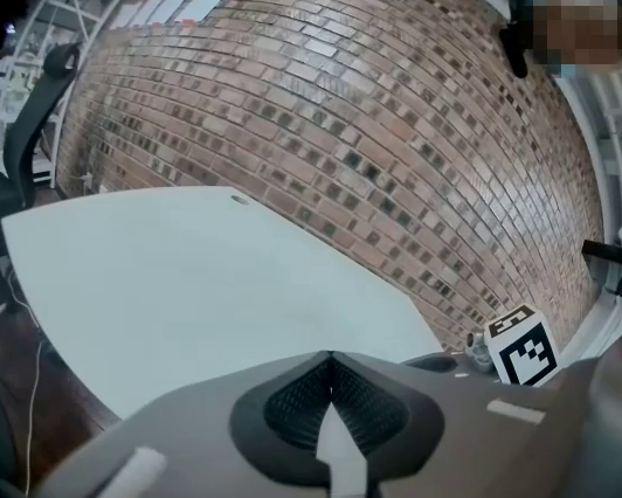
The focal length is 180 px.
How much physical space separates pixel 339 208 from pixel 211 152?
526 millimetres

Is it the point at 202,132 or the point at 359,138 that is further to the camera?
the point at 202,132

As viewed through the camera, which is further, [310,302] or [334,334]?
[310,302]

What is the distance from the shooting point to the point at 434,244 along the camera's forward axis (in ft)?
1.941

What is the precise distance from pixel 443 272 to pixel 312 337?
2.263 ft

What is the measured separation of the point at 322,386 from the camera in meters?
0.083

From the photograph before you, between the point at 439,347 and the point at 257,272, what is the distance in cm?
50.6

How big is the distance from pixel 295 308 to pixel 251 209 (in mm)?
365

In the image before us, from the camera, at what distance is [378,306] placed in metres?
0.404

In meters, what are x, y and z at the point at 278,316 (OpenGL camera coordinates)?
(-0.042, -0.086, -0.214)

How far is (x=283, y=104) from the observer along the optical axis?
1.686 feet

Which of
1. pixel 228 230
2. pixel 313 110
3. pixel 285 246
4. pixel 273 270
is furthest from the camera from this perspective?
pixel 313 110

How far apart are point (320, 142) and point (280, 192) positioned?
21.9 cm

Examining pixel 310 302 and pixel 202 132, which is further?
pixel 202 132

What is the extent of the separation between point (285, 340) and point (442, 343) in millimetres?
1003

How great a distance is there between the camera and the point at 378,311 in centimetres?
38.3

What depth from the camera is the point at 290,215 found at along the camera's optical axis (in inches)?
24.67

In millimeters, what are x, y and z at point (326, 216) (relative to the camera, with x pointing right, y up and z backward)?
(55, 114, -613)

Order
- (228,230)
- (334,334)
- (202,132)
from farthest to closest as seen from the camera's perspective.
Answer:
(202,132) > (228,230) > (334,334)

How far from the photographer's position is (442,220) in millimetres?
560

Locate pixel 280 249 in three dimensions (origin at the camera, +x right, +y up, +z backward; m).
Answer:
(-0.069, -0.001, -0.388)

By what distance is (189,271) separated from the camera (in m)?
0.192

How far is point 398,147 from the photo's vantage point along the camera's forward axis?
513 mm
